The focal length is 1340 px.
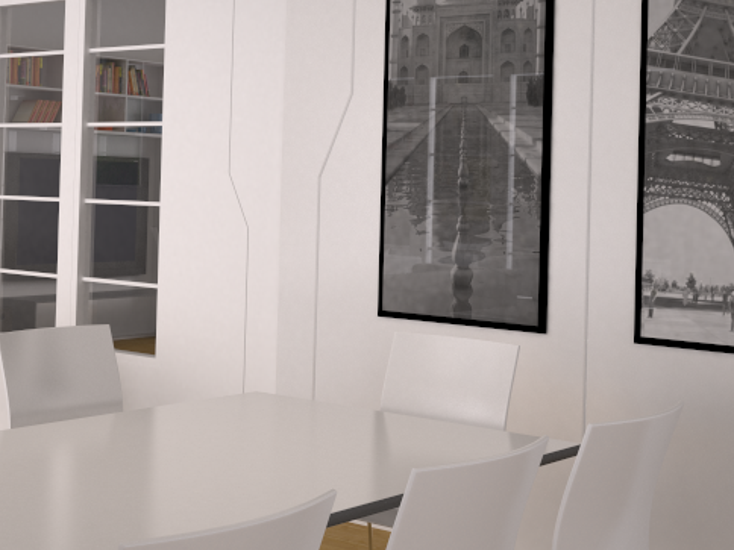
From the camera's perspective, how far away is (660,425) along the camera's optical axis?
315cm

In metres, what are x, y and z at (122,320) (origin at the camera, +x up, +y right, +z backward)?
(-0.23, -1.26, -6.88)

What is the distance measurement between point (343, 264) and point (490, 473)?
10.6 ft

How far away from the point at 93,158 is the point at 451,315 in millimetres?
2479

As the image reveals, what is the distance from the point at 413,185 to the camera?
5.50 meters

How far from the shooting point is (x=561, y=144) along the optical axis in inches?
201

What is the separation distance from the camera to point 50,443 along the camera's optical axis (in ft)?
11.6

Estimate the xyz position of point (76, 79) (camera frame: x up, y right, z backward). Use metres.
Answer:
(1.03, -1.53, -6.97)

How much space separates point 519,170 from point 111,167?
2552 mm

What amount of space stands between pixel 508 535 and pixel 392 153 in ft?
9.73

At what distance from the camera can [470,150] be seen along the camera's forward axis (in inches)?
210

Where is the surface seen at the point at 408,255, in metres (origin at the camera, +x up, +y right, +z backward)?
(0.08, 0.17, -5.53)

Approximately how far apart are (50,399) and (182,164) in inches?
95.2

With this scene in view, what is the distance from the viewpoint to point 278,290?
619cm

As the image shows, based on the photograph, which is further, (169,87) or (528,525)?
(169,87)

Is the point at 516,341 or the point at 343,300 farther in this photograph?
the point at 343,300

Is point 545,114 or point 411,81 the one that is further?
point 411,81

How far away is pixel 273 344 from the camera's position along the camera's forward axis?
6.22 meters

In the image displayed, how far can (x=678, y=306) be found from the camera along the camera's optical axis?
485cm

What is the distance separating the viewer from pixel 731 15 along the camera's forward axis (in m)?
4.69

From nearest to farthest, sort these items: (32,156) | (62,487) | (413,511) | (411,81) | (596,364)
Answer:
(413,511) → (62,487) → (596,364) → (411,81) → (32,156)

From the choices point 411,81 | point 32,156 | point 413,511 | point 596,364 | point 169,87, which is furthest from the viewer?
point 32,156

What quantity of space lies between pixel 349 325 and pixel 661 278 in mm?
1429
